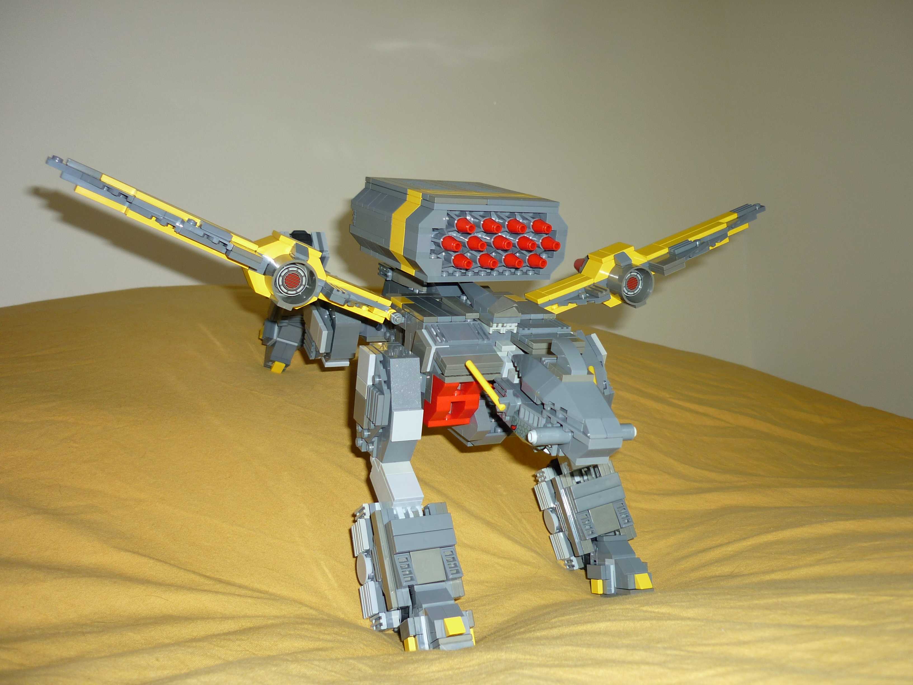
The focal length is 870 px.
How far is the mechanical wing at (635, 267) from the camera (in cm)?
56.6
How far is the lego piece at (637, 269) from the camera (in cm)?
56.6
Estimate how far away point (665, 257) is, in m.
0.550
